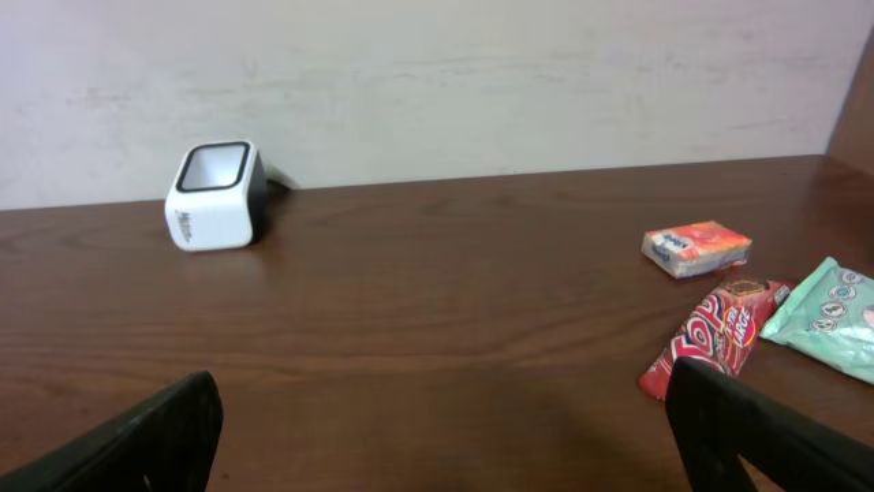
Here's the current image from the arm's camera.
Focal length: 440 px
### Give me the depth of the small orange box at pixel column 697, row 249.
382 millimeters

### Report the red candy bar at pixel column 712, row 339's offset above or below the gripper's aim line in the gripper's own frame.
down by 116 millimeters

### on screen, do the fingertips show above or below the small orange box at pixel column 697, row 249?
below

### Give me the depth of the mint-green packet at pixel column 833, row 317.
298 millimeters

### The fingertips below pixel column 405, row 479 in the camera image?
no

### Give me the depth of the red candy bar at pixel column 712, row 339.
305 millimeters

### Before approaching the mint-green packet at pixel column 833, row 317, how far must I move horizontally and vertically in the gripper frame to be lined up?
right by 271 millimeters and down by 98 millimeters

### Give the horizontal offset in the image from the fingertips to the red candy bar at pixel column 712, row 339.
right by 193 millimeters

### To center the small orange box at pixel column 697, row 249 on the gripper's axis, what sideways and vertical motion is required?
right by 227 millimeters and down by 91 millimeters

